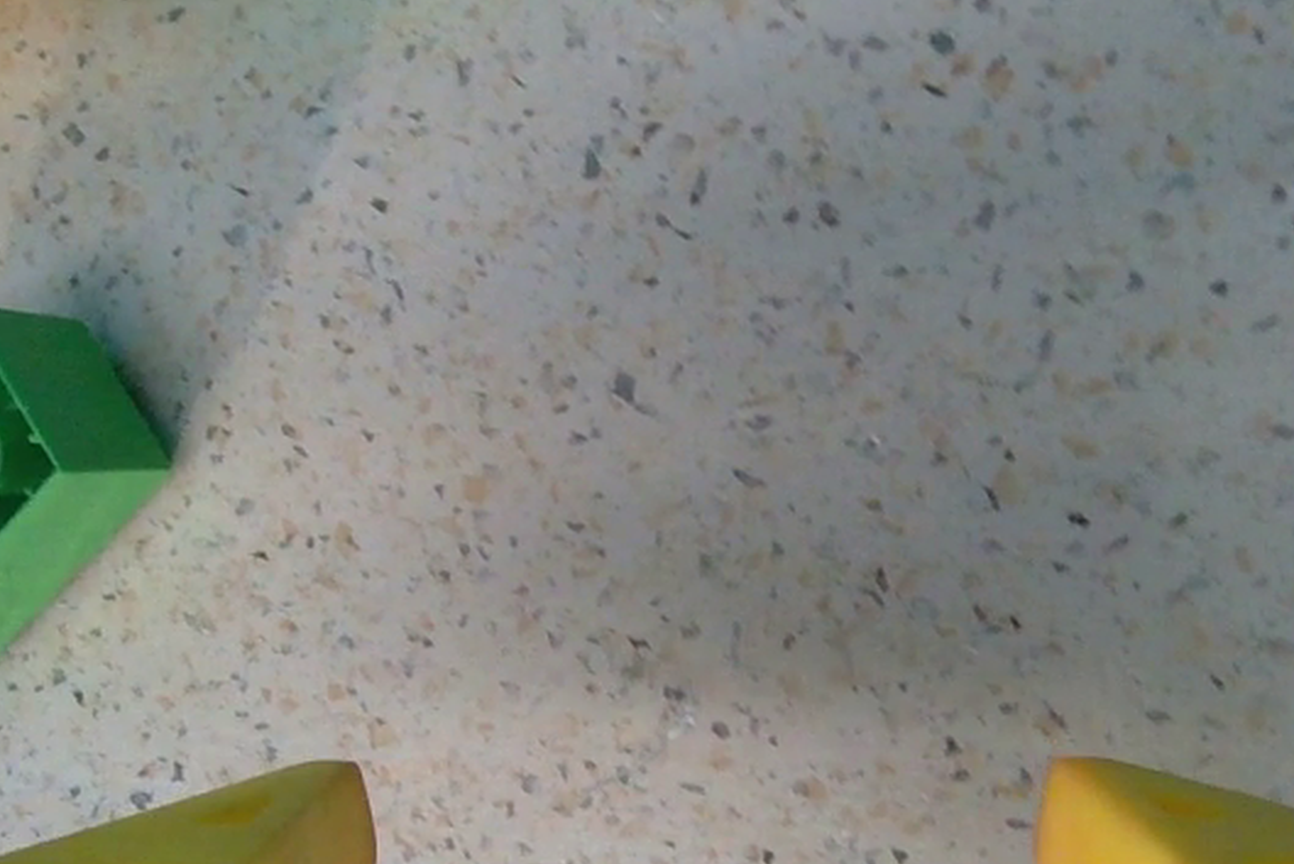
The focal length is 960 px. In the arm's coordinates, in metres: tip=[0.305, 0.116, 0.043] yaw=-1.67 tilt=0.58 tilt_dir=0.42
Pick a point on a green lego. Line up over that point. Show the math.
Green lego: pixel (30, 451)
Spot straight below the gripper: (780, 730)
Offset right in the image ≈ -0.109 m
Offset up in the image ≈ 0.038 m
Image right, in the arm's axes = (cos(yaw), sin(yaw)) = (cos(-1.67), sin(-1.67)) = (-0.099, -0.995)
Image up, in the arm's axes = (-sin(yaw), cos(yaw)) = (0.995, -0.099)
Move = offset right × image right + offset up × image up = -0.109 × (-0.099, -0.995) + 0.038 × (0.995, -0.099) = (0.049, 0.105) m
New position = tip + move = (0.305, 0.116) + (0.049, 0.105) = (0.354, 0.221) m
Distance to move = √(0.049² + 0.105²) = 0.116 m
Lined up before the move (within 0.02 m)? 0.116 ≥ 0.02, so no
